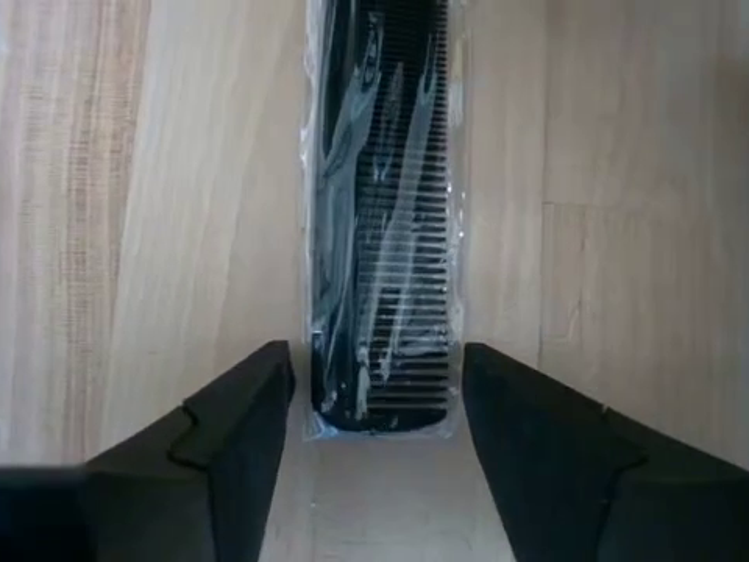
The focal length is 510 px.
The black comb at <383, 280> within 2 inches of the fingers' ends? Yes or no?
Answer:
yes
